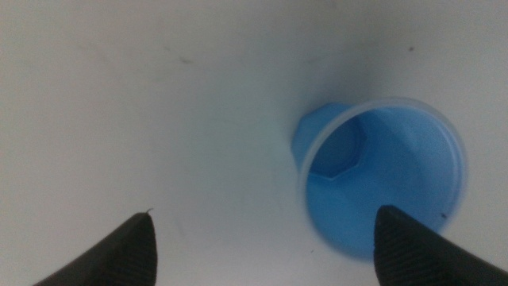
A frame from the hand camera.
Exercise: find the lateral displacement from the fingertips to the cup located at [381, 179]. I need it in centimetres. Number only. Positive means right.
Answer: +6.9
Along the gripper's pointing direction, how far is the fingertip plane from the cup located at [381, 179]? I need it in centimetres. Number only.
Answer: 8.5
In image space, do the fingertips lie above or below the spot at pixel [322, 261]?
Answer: above
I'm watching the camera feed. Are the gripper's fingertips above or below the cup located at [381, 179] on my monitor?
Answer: below
